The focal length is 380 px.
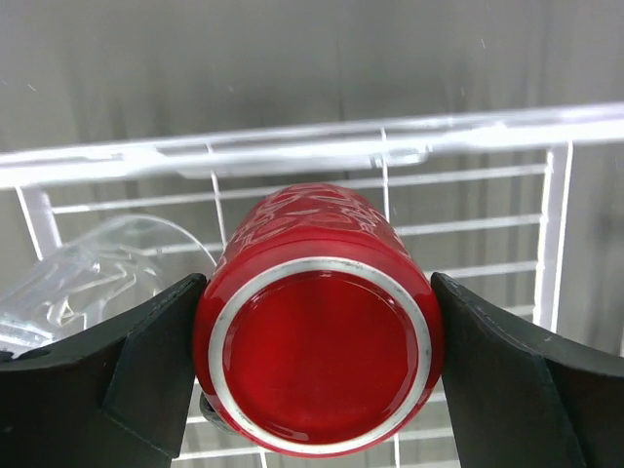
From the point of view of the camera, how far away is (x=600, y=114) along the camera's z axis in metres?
0.230

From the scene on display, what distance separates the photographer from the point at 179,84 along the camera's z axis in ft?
0.703

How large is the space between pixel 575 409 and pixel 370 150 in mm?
188

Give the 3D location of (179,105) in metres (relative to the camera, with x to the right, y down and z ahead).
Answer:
(-0.079, -0.074, 0.218)

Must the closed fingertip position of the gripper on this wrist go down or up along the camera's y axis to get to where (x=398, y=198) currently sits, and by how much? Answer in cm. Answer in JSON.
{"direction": "up", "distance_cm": 4.2}

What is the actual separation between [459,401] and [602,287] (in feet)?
0.719

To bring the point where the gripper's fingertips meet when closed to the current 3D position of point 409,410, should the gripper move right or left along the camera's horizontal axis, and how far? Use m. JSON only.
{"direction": "right", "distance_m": 0.029}

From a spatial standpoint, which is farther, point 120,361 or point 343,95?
point 343,95

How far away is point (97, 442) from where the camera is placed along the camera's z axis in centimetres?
7.8

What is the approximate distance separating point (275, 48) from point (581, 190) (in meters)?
0.211

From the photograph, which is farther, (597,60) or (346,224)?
(597,60)

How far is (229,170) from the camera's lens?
0.749ft

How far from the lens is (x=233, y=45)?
210mm

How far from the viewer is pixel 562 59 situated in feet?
0.723

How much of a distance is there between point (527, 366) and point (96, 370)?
8.4 cm

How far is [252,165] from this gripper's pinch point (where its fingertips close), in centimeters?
10.7

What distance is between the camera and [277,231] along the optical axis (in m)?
0.118

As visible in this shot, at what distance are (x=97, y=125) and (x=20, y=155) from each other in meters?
0.049

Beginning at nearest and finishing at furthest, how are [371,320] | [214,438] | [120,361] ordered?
[120,361] < [371,320] < [214,438]

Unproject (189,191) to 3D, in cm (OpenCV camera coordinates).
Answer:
(-7.7, -2.6, 23.1)

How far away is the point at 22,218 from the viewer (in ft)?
0.758

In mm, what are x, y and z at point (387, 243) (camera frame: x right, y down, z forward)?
(22, 3, 121)

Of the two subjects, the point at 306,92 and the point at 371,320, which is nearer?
the point at 371,320

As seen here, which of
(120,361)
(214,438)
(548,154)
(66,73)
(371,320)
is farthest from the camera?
(214,438)

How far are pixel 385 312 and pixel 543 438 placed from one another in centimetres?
5.3

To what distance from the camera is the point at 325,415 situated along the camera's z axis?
12.1cm

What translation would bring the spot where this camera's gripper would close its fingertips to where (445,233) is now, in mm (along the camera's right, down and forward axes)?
(82, -20, 97)
